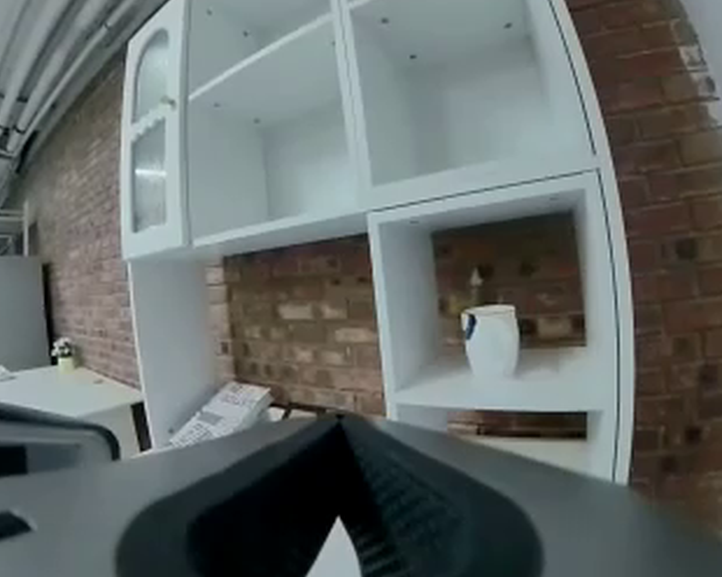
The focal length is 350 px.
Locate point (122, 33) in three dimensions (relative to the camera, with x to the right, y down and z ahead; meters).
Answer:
(-1.337, -1.397, 1.410)

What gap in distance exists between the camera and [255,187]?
2.724 feet

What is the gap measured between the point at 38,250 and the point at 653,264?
12.178ft

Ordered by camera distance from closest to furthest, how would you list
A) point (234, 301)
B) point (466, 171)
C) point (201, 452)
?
point (201, 452) → point (466, 171) → point (234, 301)

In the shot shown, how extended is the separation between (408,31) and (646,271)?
60.8 centimetres

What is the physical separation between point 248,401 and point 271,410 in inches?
2.72

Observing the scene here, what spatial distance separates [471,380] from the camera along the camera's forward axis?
0.495 m

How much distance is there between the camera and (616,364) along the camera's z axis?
344mm

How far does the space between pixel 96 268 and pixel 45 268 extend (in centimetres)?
120.1

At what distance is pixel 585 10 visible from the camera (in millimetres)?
523

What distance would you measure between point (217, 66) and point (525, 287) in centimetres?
86.9

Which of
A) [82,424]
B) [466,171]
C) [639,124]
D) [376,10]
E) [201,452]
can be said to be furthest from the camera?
[639,124]

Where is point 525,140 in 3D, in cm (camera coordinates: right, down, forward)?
(29.7, -25.7, 56.5)

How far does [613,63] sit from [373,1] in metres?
0.486

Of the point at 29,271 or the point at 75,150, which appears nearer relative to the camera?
the point at 75,150

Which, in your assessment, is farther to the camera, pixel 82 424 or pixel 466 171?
pixel 466 171

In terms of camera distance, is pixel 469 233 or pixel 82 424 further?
pixel 469 233

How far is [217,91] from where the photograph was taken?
63.1 centimetres

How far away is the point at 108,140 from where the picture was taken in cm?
150.7

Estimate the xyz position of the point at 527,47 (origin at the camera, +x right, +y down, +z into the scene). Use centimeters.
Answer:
(31.9, -43.9, 53.4)

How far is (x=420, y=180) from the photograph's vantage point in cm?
42.6

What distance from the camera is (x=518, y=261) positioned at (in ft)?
2.191

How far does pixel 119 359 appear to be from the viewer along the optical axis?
1543 millimetres
